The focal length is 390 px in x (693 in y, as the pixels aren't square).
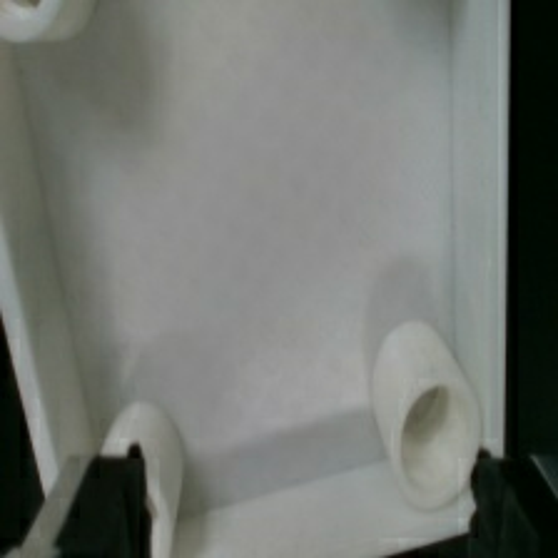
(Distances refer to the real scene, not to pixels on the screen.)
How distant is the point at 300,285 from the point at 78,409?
94 millimetres

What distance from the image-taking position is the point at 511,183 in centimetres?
15.5

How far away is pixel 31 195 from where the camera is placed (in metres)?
0.138

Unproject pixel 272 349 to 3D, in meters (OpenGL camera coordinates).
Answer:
(-0.004, -0.018, -0.162)

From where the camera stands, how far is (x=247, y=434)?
0.169 meters

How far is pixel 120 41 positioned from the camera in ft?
0.448

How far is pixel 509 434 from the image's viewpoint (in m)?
0.177

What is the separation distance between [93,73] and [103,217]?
0.029 metres

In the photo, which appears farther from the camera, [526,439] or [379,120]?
[526,439]

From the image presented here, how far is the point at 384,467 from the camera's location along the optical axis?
6.71 inches

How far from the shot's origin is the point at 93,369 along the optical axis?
159mm

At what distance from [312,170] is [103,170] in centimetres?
7.7

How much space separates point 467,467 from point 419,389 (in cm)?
2.8

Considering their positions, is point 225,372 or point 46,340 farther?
point 225,372

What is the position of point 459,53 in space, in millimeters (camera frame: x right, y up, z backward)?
(63, 44, -140)

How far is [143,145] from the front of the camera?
14.4 cm

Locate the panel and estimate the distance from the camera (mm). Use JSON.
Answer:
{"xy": [275, 225], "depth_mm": 152}

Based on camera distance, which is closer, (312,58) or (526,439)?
(312,58)
